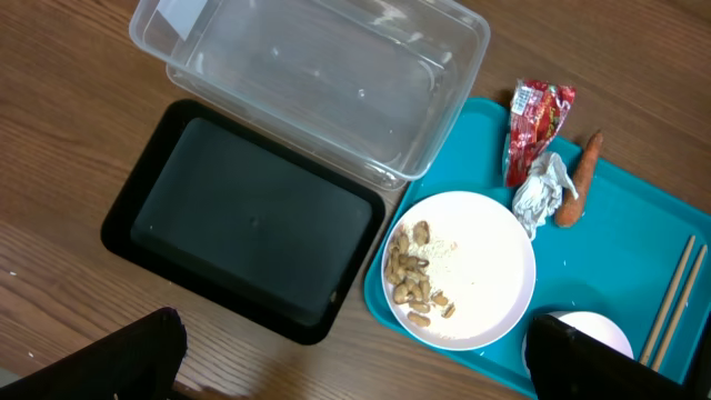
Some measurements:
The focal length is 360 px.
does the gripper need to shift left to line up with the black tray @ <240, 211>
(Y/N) Y.
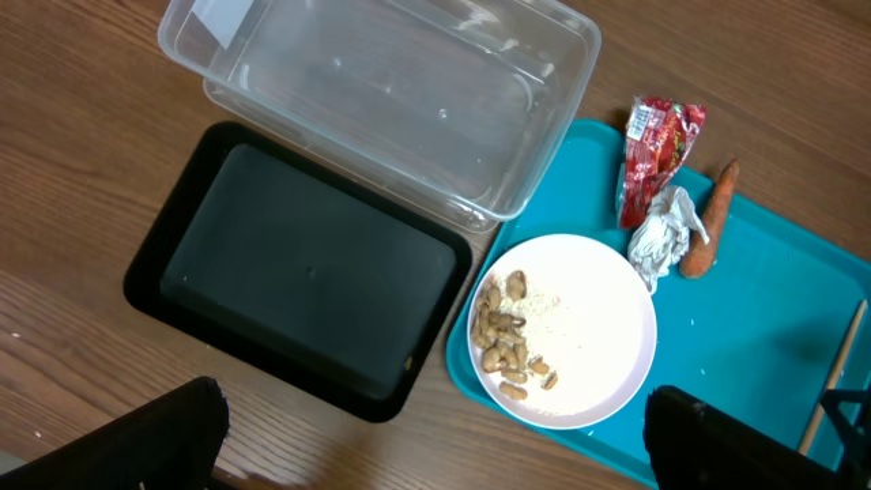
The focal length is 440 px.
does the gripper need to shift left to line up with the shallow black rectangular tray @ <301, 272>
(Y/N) Y.
